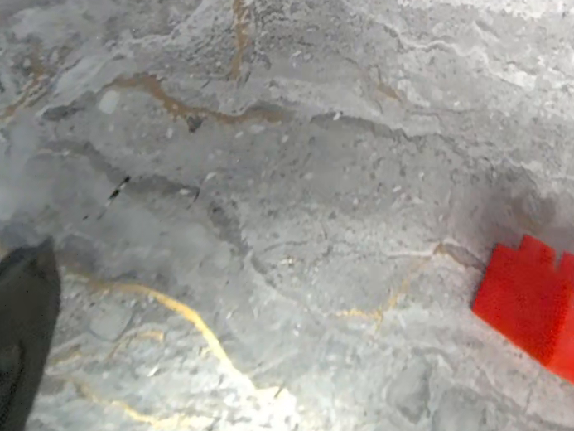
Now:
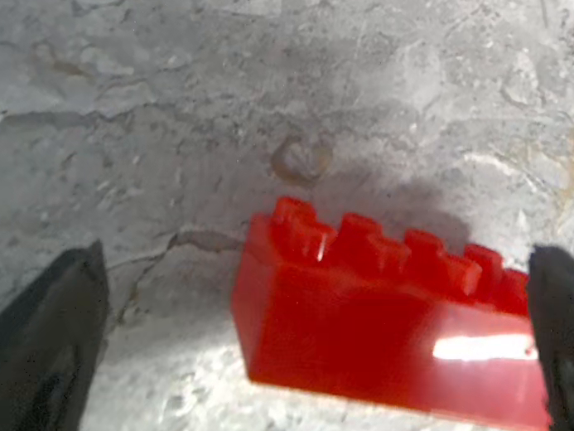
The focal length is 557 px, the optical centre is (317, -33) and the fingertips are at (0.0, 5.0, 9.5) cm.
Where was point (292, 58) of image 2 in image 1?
[537, 126]
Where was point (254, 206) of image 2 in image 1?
[496, 237]
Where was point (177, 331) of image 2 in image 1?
[430, 322]
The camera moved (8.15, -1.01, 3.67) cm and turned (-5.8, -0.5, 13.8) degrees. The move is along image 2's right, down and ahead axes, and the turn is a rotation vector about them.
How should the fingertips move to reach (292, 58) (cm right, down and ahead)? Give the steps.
Same point in image 1: (537, 126)
Lens distortion: small
Without the rotation = (537, 126) rotated by (5.8, 0.5, -13.8) degrees = (563, 11)
Disparity in x = 563 - 292 = 271 px
Pixels from centre = 563 - 317 = 246 px
Depth = (focal length × move right - pixels from centre × move ahead) / disparity = (557 × 8.15 - 246 × 3.67) / 271 = (4539.55 - 902.82) / 271 = 3636.73 / 271 = 13.4 cm
Right of the camera ≈ -0.6 cm
Down from the camera ≈ 2.0 cm
From the fingertips = (right, down, depth) - fingertips = (-0.6, 2.0, 13.4) - (0.0, 5.0, 9.5) = (-0.6, -3.0, 3.9) cm
Would closing now pinch that exact spot? no
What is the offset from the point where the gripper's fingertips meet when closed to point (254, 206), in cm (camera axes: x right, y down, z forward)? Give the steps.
Same point in image 1: (496, 237)
Lens distortion: small
Without the rotation = (496, 237) rotated by (5.8, 0.5, -13.8) degrees = (545, 123)
Disparity in x = 545 - 254 = 291 px
Pixels from centre = 545 - 317 = 228 px
Depth = (focal length × move right - pixels from centre × move ahead) / disparity = (557 × 8.15 - 228 × 3.67) / 291 = (4539.55 - 836.76) / 291 = 3702.79 / 291 = 12.7 cm
Right of the camera ≈ -1.4 cm
Down from the camera ≈ 5.1 cm
From the fingertips = (right, down, depth) - fingertips = (-1.4, 5.1, 12.7) - (0.0, 5.0, 9.5) = (-1.4, 0.1, 3.2) cm
Would closing now pinch that exact spot? no
